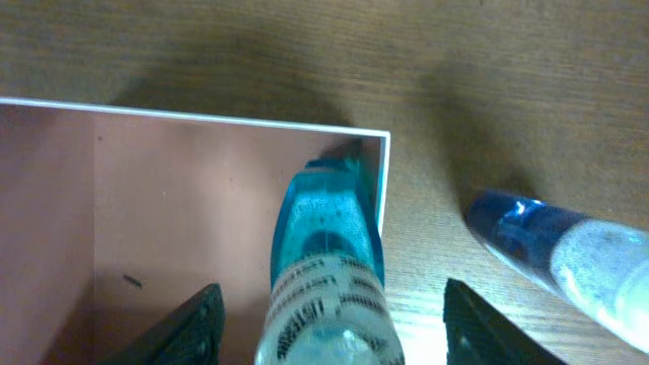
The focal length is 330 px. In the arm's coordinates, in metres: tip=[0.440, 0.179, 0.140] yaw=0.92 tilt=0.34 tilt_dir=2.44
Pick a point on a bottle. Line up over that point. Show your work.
Bottle: pixel (580, 253)
Going straight down, the gripper lands at: (318, 211)
Error right in the image ~ 0.115 m
Error up in the image ~ -0.001 m
Image right, in the arm's axes = (cos(yaw), sin(yaw)) = (cos(0.92), sin(0.92)) = (0.606, 0.796)
Image up, in the arm's axes = (-sin(yaw), cos(yaw)) = (-0.796, 0.606)
Move = error right * image right + error up * image up = 0.115 * (0.606, 0.796) + (-0.001) * (-0.796, 0.606) = (0.070, 0.091) m
Goal = tip + move = (0.440, 0.179) + (0.070, 0.091) = (0.510, 0.270) m
Distance to move = sqrt(0.070**2 + 0.091**2) = 0.115 m
Lined up before the move (within 0.02 m)? 0.115 >= 0.02, so no
